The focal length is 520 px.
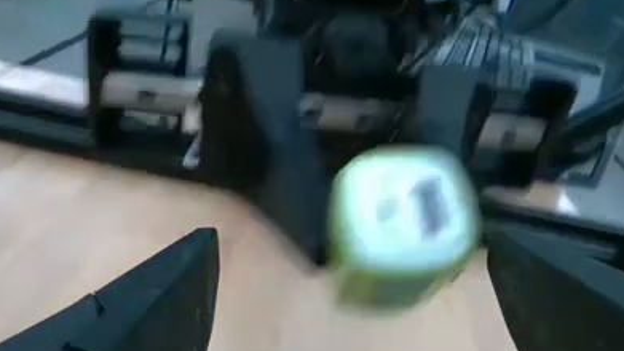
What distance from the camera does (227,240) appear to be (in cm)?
41.5

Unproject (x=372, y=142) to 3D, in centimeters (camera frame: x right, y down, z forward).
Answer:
(2.4, -1.3, 20.8)

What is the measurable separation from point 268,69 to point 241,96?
0.48 inches

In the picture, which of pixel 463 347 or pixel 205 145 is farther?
pixel 463 347

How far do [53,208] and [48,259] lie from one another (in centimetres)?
6.2

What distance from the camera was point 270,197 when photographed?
14.7 cm

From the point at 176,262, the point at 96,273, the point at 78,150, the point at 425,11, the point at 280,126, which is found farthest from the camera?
the point at 78,150

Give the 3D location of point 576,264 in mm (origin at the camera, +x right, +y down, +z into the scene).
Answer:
(43, 14, 85)

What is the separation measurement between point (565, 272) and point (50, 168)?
1.490ft

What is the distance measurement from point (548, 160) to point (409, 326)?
0.651 ft

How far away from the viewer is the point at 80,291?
33.5cm

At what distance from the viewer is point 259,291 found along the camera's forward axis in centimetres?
37.1

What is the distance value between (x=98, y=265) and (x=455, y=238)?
1.020ft

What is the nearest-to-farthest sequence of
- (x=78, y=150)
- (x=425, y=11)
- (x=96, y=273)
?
(x=425, y=11), (x=96, y=273), (x=78, y=150)

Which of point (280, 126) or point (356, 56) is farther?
point (356, 56)

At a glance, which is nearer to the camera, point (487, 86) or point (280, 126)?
point (280, 126)

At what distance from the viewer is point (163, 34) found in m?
0.183

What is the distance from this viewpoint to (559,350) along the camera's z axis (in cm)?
8.4

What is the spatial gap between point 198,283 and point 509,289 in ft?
0.189

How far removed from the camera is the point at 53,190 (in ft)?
1.382

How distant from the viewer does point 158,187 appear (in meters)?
0.456

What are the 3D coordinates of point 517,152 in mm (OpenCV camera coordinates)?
(86, -10, 217)

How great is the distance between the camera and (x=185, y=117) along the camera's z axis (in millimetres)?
193
